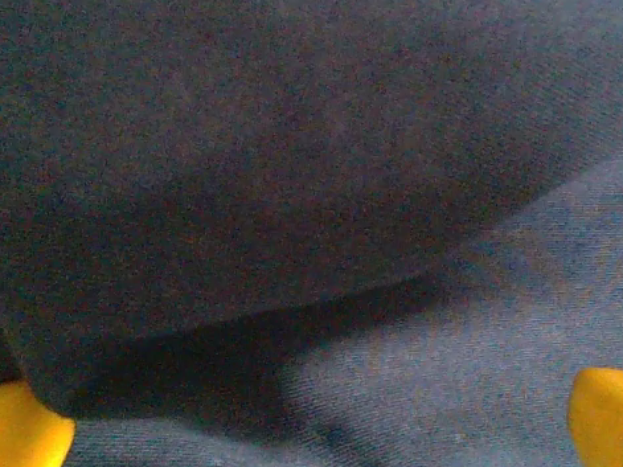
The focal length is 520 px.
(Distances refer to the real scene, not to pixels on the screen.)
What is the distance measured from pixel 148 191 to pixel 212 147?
0.013 metres

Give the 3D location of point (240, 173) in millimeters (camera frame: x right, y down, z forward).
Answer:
(-13, -11, 93)

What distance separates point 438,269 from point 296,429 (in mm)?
45

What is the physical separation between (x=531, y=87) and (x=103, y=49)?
0.277ft

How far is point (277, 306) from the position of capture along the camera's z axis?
0.101 m

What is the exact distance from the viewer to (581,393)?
0.093m

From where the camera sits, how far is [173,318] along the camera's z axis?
0.095 metres

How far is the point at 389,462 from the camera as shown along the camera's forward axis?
0.369ft

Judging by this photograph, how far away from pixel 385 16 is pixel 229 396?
0.261 ft

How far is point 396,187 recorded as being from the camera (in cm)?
10.2

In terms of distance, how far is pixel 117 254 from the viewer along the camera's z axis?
0.089 metres

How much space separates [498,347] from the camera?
11.9 cm

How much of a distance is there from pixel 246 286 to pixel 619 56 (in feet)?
0.316

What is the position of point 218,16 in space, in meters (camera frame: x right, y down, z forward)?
(-0.016, -0.038, 0.089)

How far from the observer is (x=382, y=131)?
0.100 m

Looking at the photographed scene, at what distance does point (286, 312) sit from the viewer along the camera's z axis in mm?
103

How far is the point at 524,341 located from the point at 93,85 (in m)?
0.106

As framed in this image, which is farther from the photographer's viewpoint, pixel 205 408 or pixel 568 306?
pixel 568 306

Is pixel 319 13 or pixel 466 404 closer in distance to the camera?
pixel 319 13

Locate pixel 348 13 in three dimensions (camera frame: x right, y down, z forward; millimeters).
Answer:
(7, -41, 95)
